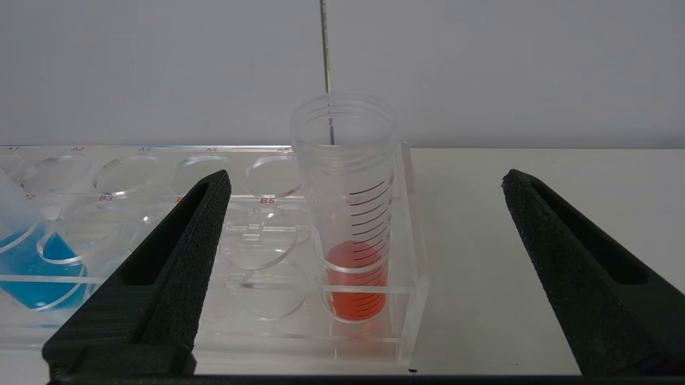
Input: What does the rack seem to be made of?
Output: It seems to be made of clear plastic, such as acrylic.
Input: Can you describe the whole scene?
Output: A clear rack with round holes sits on a white surface in front of a plain, pale wall. It holds an upright clear tube with red liquid near its right end and a tilted container with blue liquid at the left. Two black gripper fingers reach in from the lower left and right.
Input: How far from the camera would you say the blue-filled tube located at (32, 267) is?
Output: Its depth is about 154 mm.
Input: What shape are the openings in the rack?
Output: Round, like circles.
